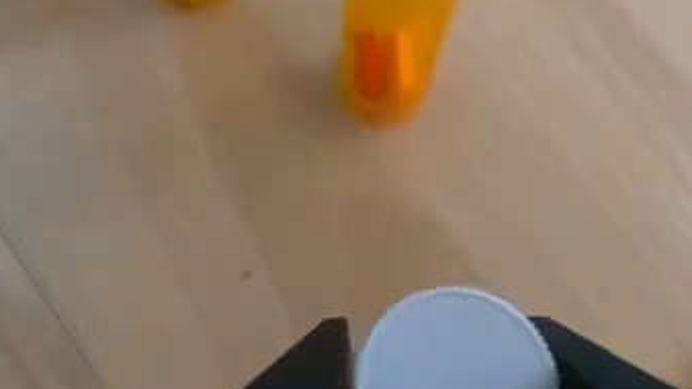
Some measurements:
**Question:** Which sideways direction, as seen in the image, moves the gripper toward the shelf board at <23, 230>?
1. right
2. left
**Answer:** 2

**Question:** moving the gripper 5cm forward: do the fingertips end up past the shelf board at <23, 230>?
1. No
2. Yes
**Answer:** 2

